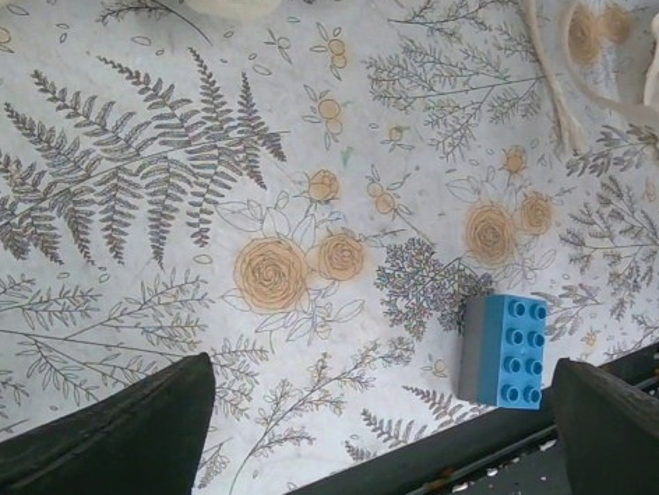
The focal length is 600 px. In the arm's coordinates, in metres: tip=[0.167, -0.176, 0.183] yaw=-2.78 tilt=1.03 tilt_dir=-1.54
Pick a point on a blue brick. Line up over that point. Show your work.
Blue brick: at (501, 358)
Where the gripper would land: (219, 356)
Error right in the picture ≈ 0.148 m
Error up in the picture ≈ -0.001 m
Picture right, in the arm's axes = (cos(yaw), sin(yaw)) = (cos(-2.78), sin(-2.78)) = (-0.935, -0.354)
Picture up, in the arm's axes = (-sin(yaw), cos(yaw)) = (0.354, -0.935)
Move = error right * picture right + error up * picture up = 0.148 * (-0.935, -0.354) + (-0.001) * (0.354, -0.935) = (-0.139, -0.051) m
Target = tip + move = (0.167, -0.176) + (-0.139, -0.051) = (0.028, -0.227) m
Distance to move = sqrt((-0.139)^2 + (-0.051)^2) = 0.148 m
Lined up before moving (within 0.02 m)? 0.148 >= 0.02, so no
